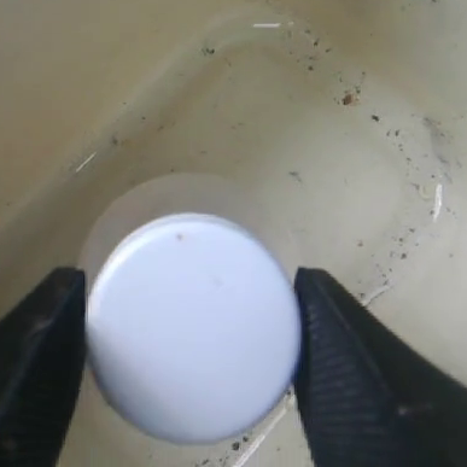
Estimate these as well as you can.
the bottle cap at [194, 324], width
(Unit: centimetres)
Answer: 3.7 centimetres.
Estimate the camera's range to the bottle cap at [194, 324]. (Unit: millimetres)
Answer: 102 millimetres.
